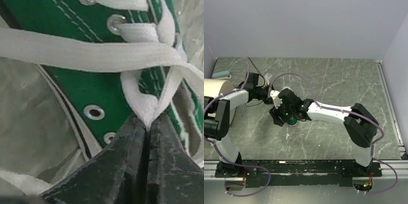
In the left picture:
<question>For this image, determine the depth of pixel column 128, row 45. (Unit: inches) A rough figure will do.</question>
<answer>~6in.</answer>
<question>how far apart pixel column 110, row 172 and pixel column 86, row 96
(Unit: inches) A rough figure will do.</question>
<answer>~3in.</answer>
<question>Estimate the distance that separates pixel column 38, row 183 and pixel column 68, row 189. (Unit: inches) A rough figure will do.</question>
<answer>~6in.</answer>
<question>Pick the farther one: pixel column 68, row 189 or pixel column 77, row 163.</question>
<answer>Pixel column 77, row 163.</answer>
<question>what depth is pixel column 38, row 183 at
(Unit: inches) A rough figure will do.</question>
<answer>~9in.</answer>
<question>Find the distance between pixel column 86, row 96 and the camera. (Unit: inches) A rough figure will do.</question>
<answer>~7in.</answer>
<question>At what distance from the camera does pixel column 110, row 172 appear? (Unit: inches) A rough figure will do.</question>
<answer>~4in.</answer>
<question>How far does pixel column 96, row 128 lie from the point of view of this shot? (Unit: inches) A rough figure will do.</question>
<answer>~7in.</answer>
